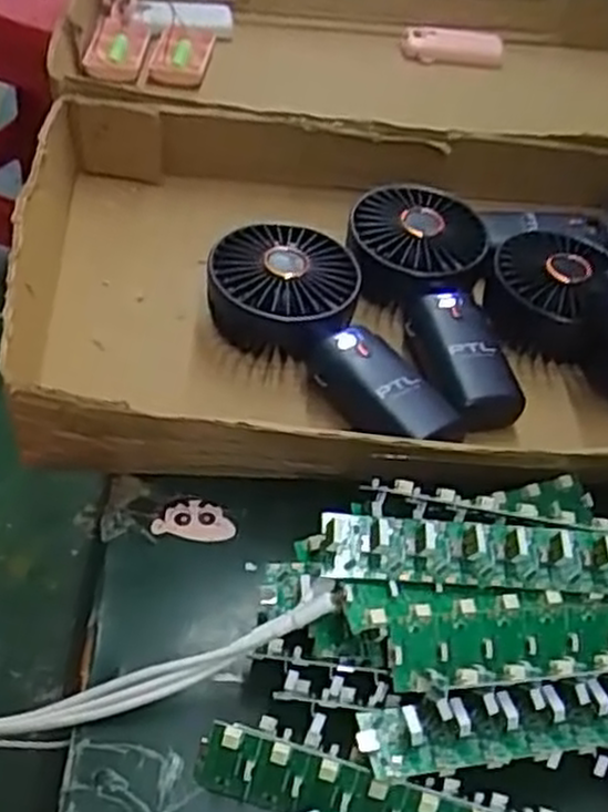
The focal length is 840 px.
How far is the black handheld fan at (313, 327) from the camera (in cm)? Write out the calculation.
Endpoints: (209, 254), (464, 429)
Actual size ≈ 17.6 cm
Size in pixels = sqrt((464 - 209)^2 + (429 - 254)^2) = 309 px
Distance from the camera = focal length * actual size / size in pixels = 840 * 17.6 / 309 = 47.8 cm
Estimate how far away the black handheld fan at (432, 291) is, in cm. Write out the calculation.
Endpoints: (412, 184), (467, 432)
Actual size ≈ 15.3 cm
Size in pixels = sqrt((467 - 412)^2 + (432 - 184)^2) = 254 px
Distance from the camera = focal length * actual size / size in pixels = 840 * 15.3 / 254 = 50.6 cm
